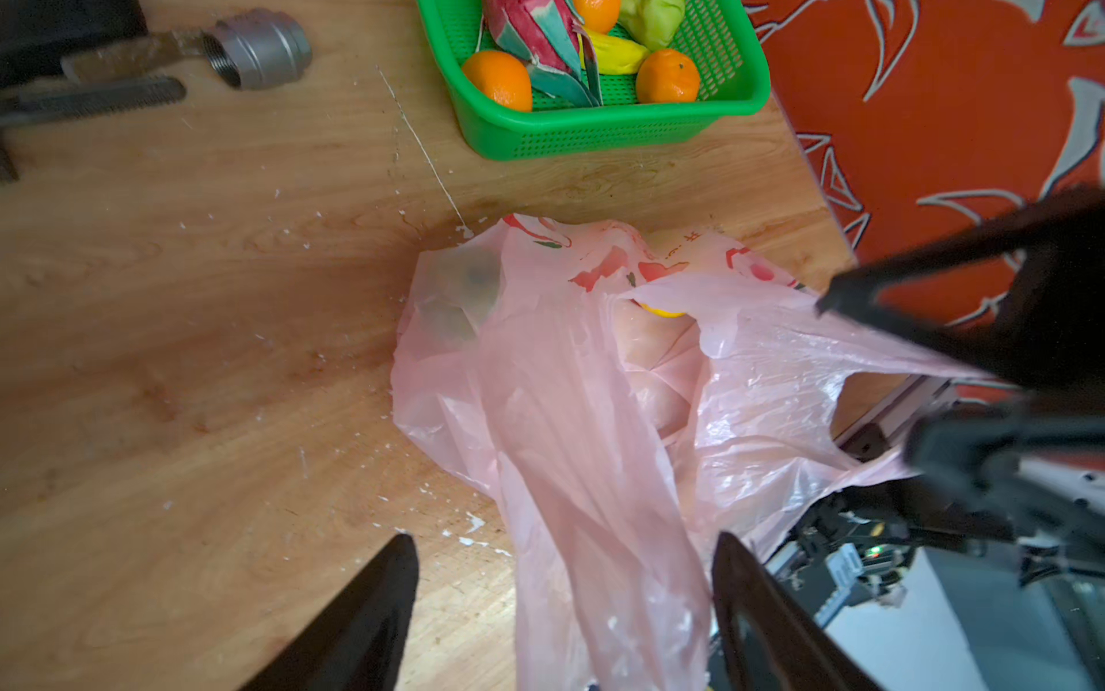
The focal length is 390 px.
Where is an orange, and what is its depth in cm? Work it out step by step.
Pixel: (492, 70)
Edge pixels: (472, 56), (532, 98)
Size in pixels = √((532 − 472)² + (98 − 56)²) = 73 px
Real size ≈ 6.3 cm
Distance from the camera = focal length × real size ÷ size in pixels = 390 × 6.3 ÷ 73 = 33.7 cm
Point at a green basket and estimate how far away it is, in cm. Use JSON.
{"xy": [715, 37], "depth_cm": 47.0}
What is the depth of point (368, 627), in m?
0.074
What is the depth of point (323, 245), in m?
0.316
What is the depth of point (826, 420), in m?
0.294
